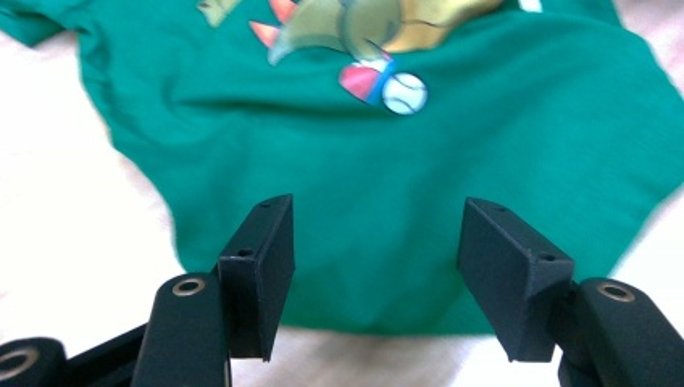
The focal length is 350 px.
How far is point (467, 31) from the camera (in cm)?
15.2
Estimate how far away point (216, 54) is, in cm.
17.8
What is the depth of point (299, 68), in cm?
16.9
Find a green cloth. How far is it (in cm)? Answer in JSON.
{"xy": [542, 133], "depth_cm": 12.8}
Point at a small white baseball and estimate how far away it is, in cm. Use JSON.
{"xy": [405, 91], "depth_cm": 15.4}
